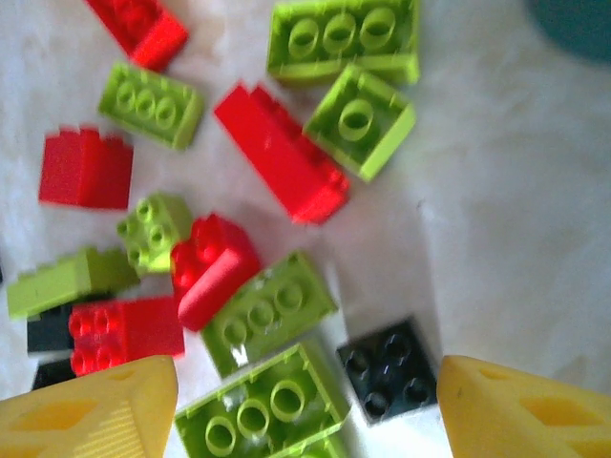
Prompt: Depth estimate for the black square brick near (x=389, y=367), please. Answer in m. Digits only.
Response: 0.139

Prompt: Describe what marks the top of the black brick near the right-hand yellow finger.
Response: Round raised studs

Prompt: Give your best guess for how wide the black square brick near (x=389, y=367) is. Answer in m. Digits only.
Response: 0.030

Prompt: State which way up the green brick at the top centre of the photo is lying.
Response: Upside down, hollow underside showing

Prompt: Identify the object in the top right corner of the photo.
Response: It is a dark teal, rounded object that is only partly in view.

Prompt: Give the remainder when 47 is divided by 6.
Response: 5

